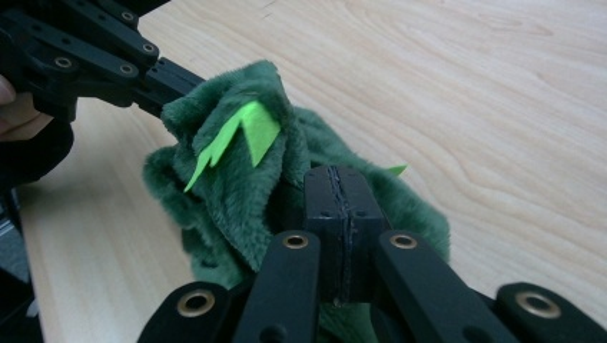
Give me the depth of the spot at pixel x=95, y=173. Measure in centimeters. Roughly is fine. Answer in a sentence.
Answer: The range from the camera to the spot at pixel x=95, y=173 is 26 centimeters.
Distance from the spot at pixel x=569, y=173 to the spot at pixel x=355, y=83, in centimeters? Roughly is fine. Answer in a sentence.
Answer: The Euclidean distance from the spot at pixel x=355, y=83 to the spot at pixel x=569, y=173 measures 16 centimeters.
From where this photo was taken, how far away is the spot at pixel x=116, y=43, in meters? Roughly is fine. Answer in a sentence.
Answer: Looking through the camera, the spot at pixel x=116, y=43 is about 0.14 meters away.
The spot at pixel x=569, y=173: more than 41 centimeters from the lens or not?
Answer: no
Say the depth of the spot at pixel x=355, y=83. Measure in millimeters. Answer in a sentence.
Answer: The camera sees the spot at pixel x=355, y=83 at a depth of 259 millimeters.
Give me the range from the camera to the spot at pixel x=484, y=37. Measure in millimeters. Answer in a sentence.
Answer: The estimated depth of the spot at pixel x=484, y=37 from the camera is 261 millimeters.
